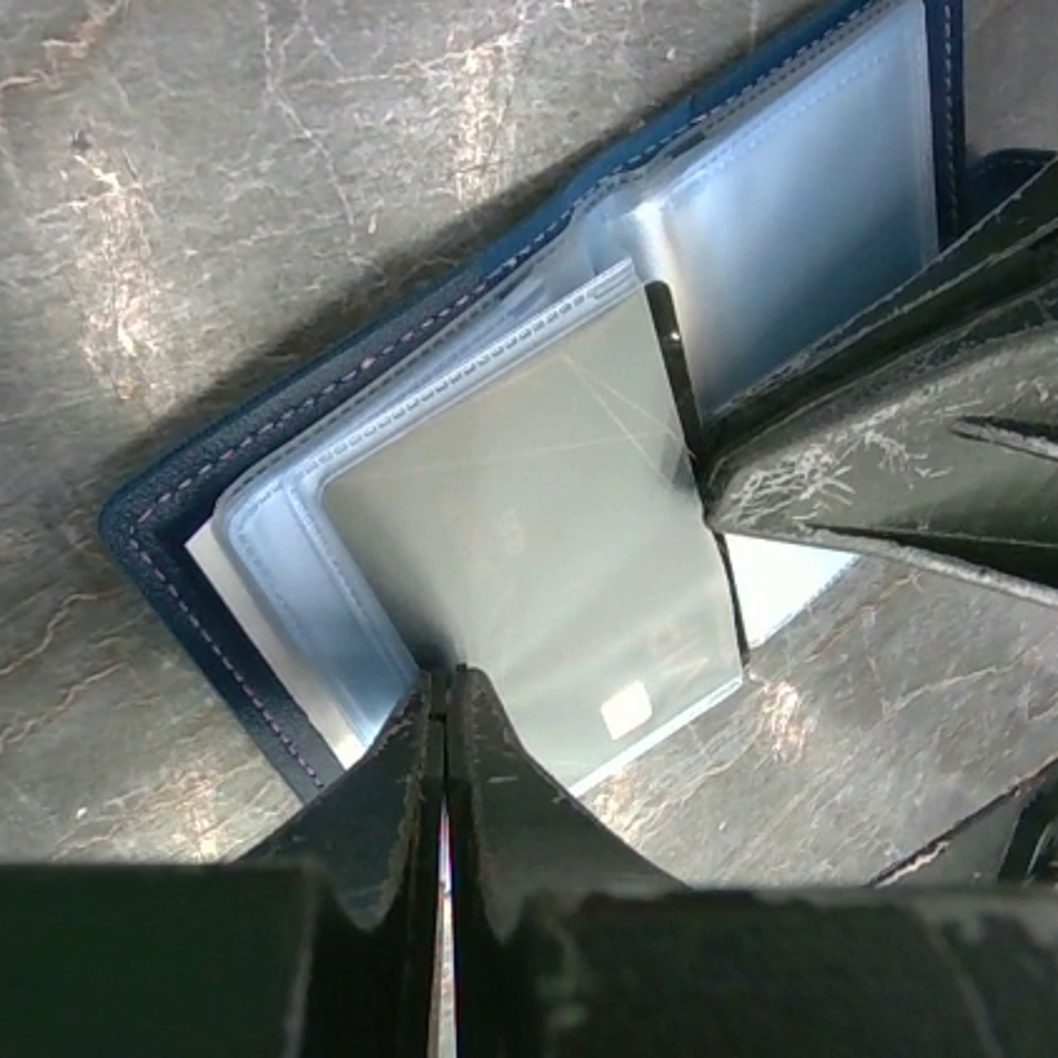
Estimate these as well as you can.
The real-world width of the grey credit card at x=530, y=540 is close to 5.2 centimetres.
